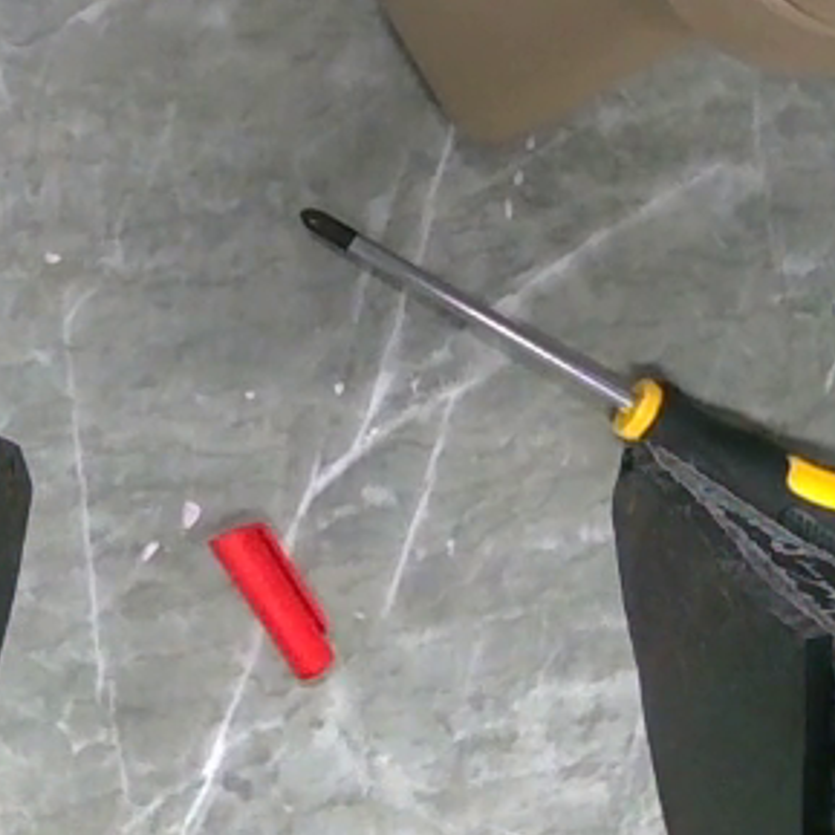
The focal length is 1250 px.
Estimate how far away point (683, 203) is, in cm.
35.0
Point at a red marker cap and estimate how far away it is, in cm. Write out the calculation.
Position in the image: (273, 596)
Edge pixels: (231, 523), (326, 671)
Apparent span = √((326 − 231)² + (671 − 523)²) = 176 px
True span ≈ 4.4 cm
Depth = focal length × true span ÷ apparent span = 1250 × 4.4 ÷ 176 = 31.2 cm
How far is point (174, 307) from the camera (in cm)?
31.4
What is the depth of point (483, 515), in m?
0.33
